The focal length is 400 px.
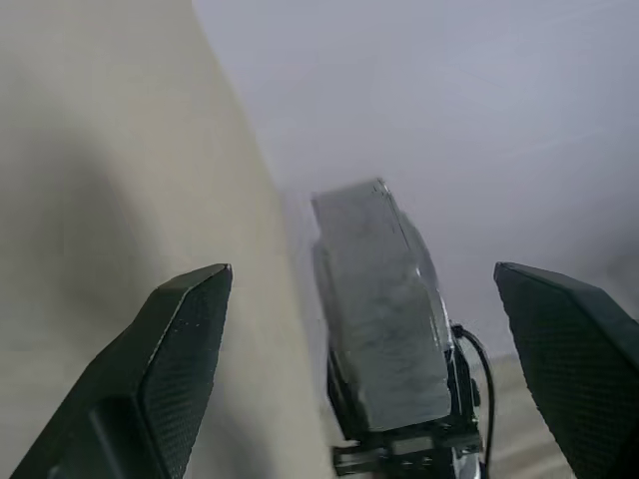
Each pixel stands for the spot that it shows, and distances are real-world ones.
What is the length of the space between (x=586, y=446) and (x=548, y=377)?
1.4 cm

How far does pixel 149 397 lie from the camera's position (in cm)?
5.9

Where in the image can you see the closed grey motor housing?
(384, 310)

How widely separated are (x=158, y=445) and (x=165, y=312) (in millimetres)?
22

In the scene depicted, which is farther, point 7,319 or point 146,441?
point 7,319

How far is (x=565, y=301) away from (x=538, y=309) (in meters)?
0.011

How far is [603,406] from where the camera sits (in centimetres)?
6.4

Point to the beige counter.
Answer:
(111, 170)

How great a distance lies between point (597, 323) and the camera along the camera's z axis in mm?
66

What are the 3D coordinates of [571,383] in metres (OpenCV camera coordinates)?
(0.047, 0.026, 0.072)

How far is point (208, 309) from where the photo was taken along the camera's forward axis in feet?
0.284

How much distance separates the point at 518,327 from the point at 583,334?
2.5 cm

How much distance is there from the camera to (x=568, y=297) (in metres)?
0.073

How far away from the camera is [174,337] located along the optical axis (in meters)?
0.067

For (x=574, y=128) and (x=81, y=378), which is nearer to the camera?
(x=81, y=378)

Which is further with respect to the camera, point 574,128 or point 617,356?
point 574,128

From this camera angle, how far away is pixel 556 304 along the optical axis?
7.7cm

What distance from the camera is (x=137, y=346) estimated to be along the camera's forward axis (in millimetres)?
63

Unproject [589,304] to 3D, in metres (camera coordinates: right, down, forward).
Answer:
(0.049, 0.011, 0.070)
